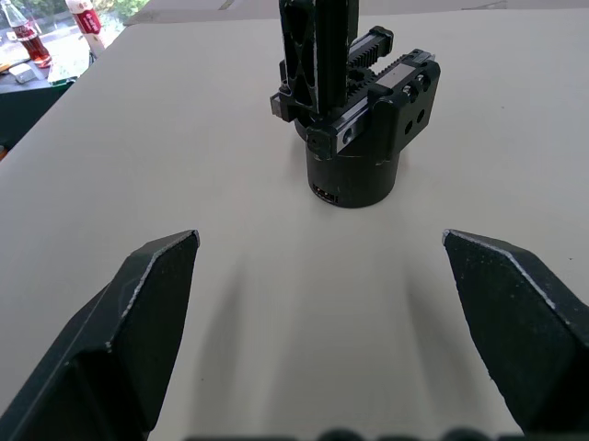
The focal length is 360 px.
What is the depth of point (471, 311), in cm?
8.9
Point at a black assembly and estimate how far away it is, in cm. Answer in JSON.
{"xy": [354, 115], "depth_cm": 13.5}
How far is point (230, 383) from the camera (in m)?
0.13
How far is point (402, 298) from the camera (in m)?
0.14
